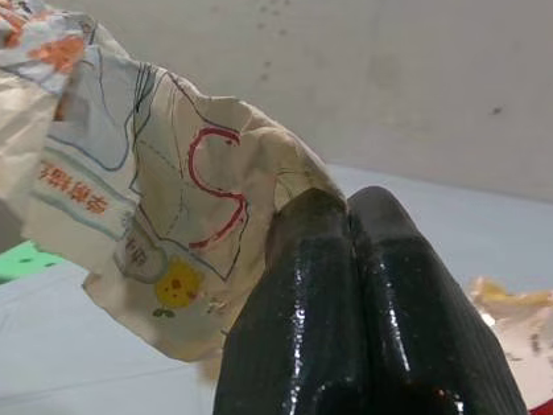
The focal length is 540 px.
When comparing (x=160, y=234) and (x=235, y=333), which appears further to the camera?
(x=160, y=234)

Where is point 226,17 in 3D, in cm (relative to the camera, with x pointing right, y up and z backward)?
(-8.6, 32.4, -90.7)

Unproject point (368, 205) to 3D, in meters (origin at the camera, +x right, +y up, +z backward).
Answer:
(0.015, 0.000, -0.087)

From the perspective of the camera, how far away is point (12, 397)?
0.27 m

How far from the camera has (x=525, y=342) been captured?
29.1cm

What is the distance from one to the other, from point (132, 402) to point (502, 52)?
0.75 m

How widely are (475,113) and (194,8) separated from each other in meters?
0.51

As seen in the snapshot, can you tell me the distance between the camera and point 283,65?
2.916 ft

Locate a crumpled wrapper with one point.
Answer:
(122,189)

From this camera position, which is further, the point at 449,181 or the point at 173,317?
the point at 449,181

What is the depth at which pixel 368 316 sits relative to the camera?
0.06 meters

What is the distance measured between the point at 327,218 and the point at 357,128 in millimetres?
803

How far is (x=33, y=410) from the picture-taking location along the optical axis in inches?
10.42

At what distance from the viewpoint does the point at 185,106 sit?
114mm

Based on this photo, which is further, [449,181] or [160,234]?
[449,181]

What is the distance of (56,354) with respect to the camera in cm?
31.1

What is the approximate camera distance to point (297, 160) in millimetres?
102

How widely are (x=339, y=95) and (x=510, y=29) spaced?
27.7 centimetres
